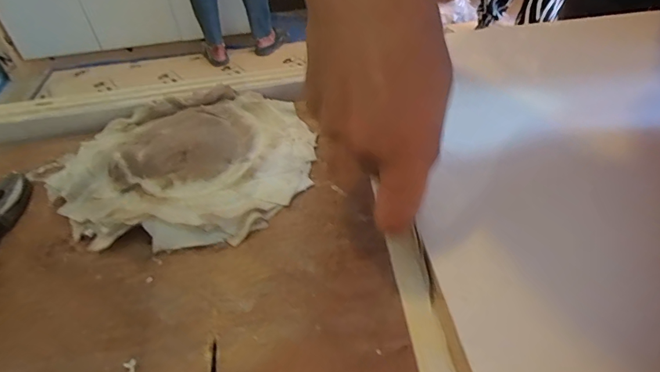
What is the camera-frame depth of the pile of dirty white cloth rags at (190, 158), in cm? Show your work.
Edges: (72, 238), (291, 102)
Real span across the line of sight ~ 19.2 cm
Span in pixels = sqrt((291 - 72)**2 + (238 - 102)**2) = 258 px
Focal length ~ 410 px
Distance from the camera = focal length * real span / span in pixels = 410 * 19.2 / 258 = 30.5 cm
